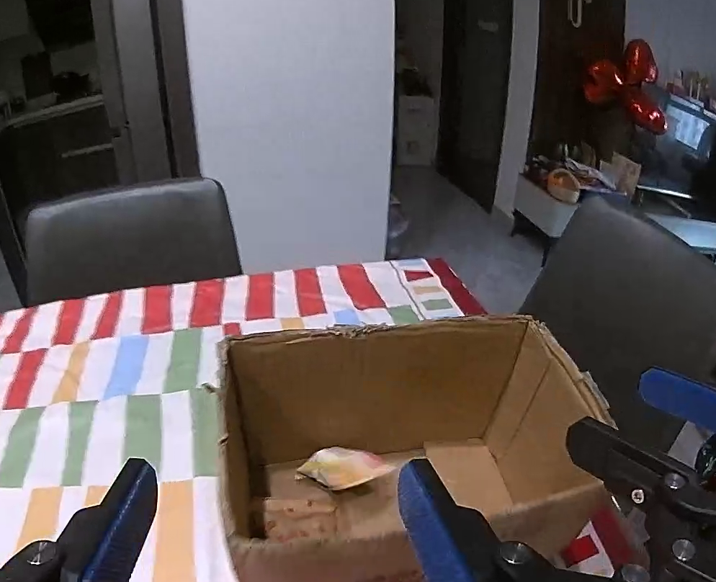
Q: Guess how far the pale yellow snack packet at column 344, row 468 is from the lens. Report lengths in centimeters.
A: 33.2 centimeters, roughly.
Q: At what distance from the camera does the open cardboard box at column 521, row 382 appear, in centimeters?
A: The camera is 33.6 centimeters from the open cardboard box at column 521, row 382.
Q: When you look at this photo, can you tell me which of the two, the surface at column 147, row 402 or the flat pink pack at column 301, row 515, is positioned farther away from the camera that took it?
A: The more distant is the surface at column 147, row 402.
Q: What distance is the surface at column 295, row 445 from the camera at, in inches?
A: Roughly 13.5 inches.
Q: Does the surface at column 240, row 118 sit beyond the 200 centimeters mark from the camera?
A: No.
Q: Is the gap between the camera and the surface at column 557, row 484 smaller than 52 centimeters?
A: Yes.
